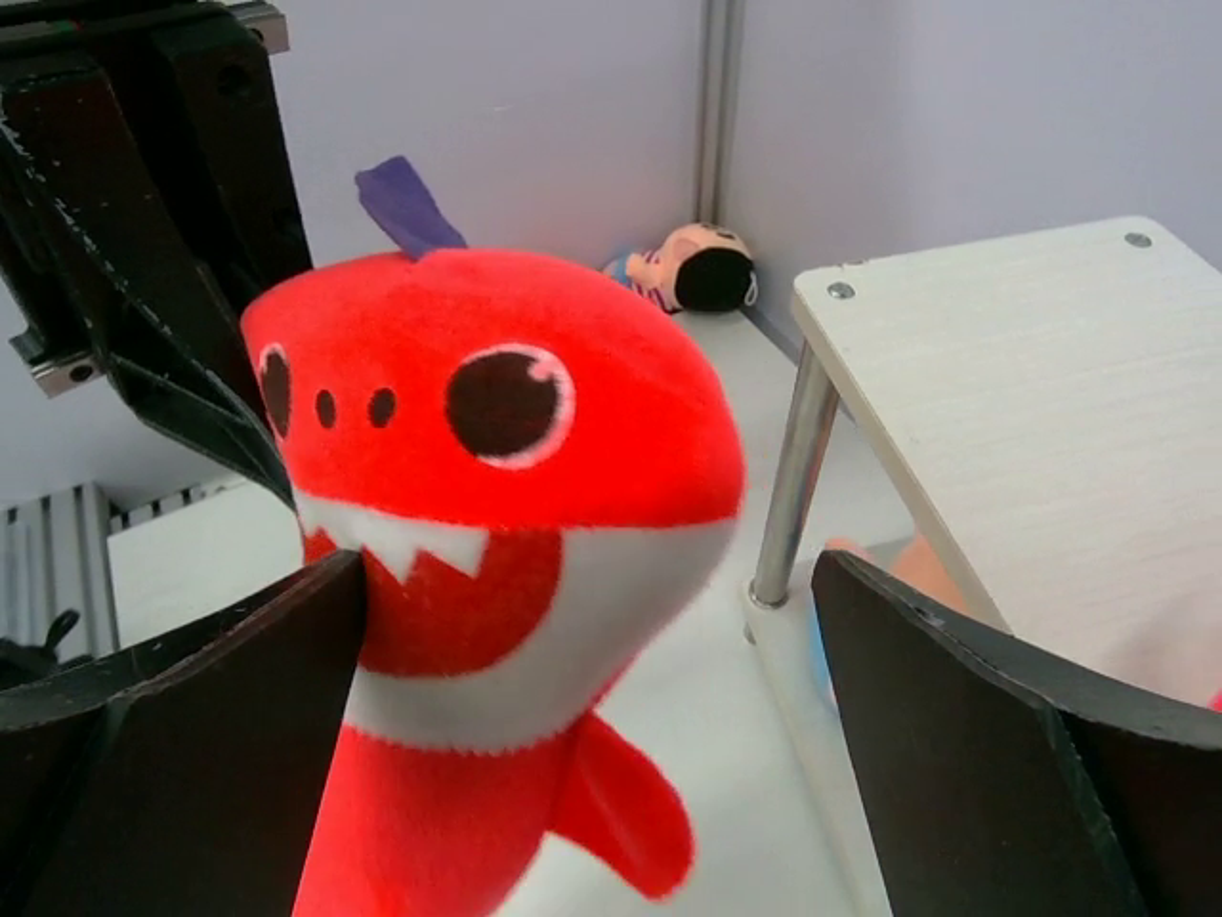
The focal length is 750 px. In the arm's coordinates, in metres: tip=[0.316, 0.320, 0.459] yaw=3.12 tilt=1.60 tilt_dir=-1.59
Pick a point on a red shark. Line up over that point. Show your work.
Red shark: pixel (503, 428)
Going straight down, the gripper lands at: (592, 566)
Offset right in the picture ≈ -0.015 m
Offset up in the picture ≈ 0.010 m
Picture right, in the arm's axes = (cos(yaw), sin(yaw)) = (cos(3.12), sin(3.12)) = (-1.000, 0.022)
Picture up, in the arm's axes = (-sin(yaw), cos(yaw)) = (-0.022, -1.000)
Move = offset right × picture right + offset up × picture up = -0.015 × (-1.000, 0.022) + 0.010 × (-0.022, -1.000) = (0.015, -0.010) m
New position = tip + move = (0.316, 0.320) + (0.015, -0.010) = (0.331, 0.310) m
Length of the move = √(0.015² + (-0.010)²) = 0.018 m
Lined up already (within 0.02 m)? 0.018 < 0.02, so yes
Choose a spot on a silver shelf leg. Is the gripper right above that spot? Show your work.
Silver shelf leg: pixel (812, 409)
Going straight down, the gripper lands at: (592, 566)
Offset right in the picture ≈ 0.114 m
Offset up in the picture ≈ 0.208 m
Picture right, in the arm's axes = (cos(yaw), sin(yaw)) = (cos(3.12), sin(3.12)) = (-1.000, 0.022)
Picture up, in the arm's axes = (-sin(yaw), cos(yaw)) = (-0.022, -1.000)
Move = offset right × picture right + offset up × picture up = 0.114 × (-1.000, 0.022) + 0.208 × (-0.022, -1.000) = (-0.119, -0.205) m
New position = tip + move = (0.316, 0.320) + (-0.119, -0.205) = (0.197, 0.115) m
Length of the move = √((-0.119)² + (-0.205)²) = 0.237 m
Lined up (within 0.02 m)? 0.237 ≥ 0.02, so no
